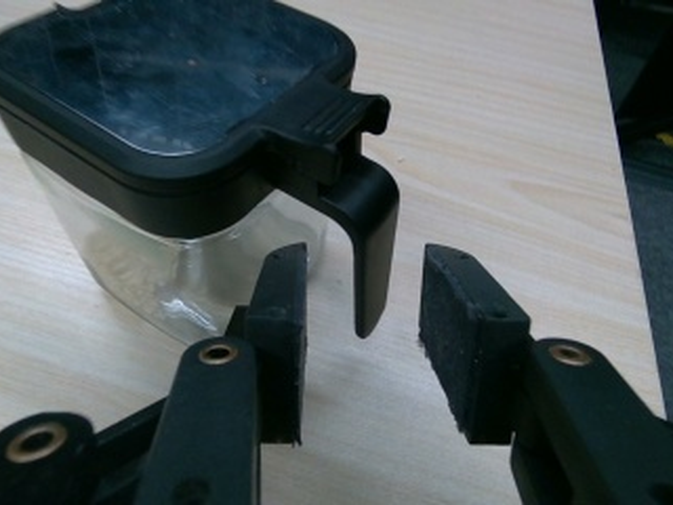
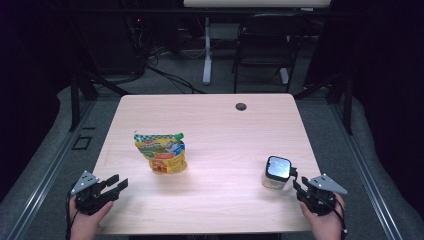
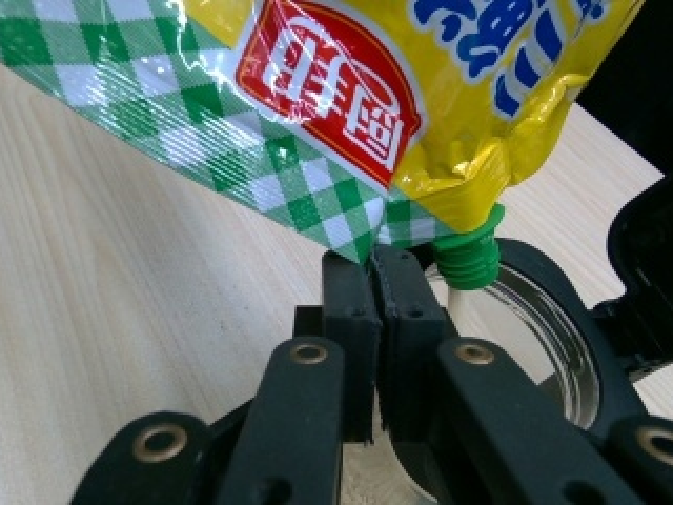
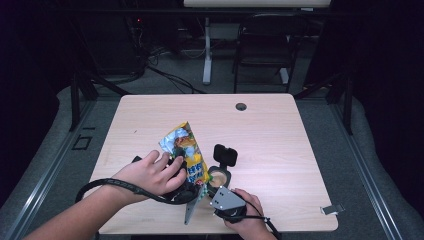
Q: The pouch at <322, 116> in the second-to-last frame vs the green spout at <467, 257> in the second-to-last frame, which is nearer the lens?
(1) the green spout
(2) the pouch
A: (2)
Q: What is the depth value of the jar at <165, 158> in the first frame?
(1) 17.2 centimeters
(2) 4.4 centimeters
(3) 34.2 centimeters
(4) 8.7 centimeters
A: (4)
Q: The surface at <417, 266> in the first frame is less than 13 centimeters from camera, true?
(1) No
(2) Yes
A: (1)
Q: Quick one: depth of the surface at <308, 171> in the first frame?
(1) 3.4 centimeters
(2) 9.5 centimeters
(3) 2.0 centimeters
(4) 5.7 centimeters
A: (2)
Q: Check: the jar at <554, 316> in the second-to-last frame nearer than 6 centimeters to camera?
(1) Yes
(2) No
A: (2)
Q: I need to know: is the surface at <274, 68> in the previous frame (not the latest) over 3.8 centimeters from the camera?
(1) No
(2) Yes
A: (2)
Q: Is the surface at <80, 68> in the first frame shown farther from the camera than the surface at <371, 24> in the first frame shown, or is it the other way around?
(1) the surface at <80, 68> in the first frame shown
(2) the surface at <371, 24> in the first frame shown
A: (2)
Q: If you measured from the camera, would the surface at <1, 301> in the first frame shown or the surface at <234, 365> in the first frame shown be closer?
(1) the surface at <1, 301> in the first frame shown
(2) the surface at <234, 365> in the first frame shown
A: (2)
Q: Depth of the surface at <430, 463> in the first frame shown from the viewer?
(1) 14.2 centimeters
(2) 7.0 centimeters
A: (1)
